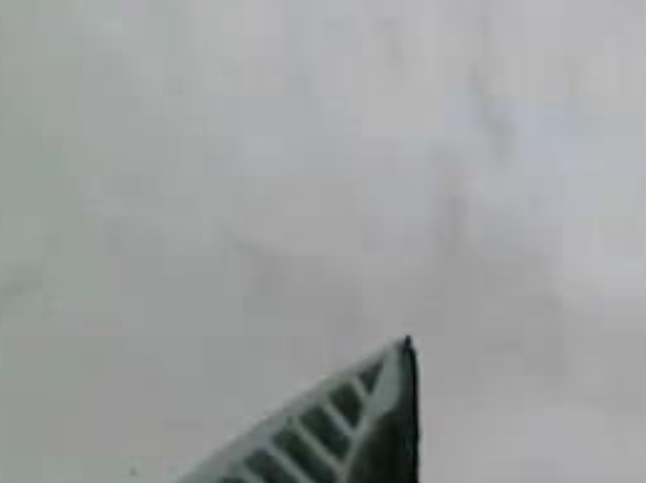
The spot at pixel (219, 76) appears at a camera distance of 16.7 cm.
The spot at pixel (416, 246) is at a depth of 15.8 cm.
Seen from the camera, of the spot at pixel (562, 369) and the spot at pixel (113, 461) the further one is the spot at pixel (113, 461).
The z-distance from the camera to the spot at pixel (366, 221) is 16.1 cm.
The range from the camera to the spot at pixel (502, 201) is 15.4 cm.
